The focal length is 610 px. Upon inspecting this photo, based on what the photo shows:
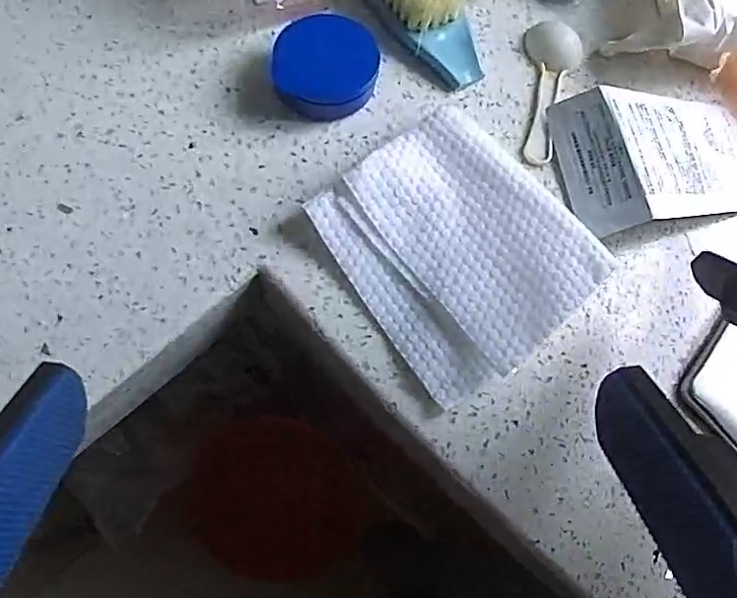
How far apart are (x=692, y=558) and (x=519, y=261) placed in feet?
0.481

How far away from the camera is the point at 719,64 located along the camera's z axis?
0.881 feet

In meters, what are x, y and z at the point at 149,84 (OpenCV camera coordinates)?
(-0.094, -0.090, 0.233)

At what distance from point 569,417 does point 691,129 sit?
0.480 ft

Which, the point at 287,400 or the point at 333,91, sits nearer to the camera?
the point at 333,91

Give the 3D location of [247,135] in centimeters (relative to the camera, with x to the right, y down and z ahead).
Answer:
(-4.9, -6.5, 23.3)

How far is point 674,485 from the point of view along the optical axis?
83 mm

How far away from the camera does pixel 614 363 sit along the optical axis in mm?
227

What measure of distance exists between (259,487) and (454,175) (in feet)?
2.464

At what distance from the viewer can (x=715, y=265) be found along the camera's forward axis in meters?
0.179

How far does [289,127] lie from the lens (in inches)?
9.29

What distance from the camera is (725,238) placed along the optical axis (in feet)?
0.813

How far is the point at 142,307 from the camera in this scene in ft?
0.692

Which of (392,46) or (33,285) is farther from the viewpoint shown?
(392,46)

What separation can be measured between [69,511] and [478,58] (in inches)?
29.74

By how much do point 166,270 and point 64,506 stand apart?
662 mm

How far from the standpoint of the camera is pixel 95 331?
0.206 m

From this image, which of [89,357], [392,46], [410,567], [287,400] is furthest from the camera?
[410,567]

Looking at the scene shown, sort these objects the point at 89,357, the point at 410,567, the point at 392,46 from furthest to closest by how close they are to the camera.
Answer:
the point at 410,567, the point at 392,46, the point at 89,357

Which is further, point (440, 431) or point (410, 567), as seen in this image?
point (410, 567)

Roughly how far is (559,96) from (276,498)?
76.5 cm

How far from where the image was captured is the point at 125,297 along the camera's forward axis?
0.692 feet

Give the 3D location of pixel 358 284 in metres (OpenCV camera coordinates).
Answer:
(-0.004, -0.005, 0.220)
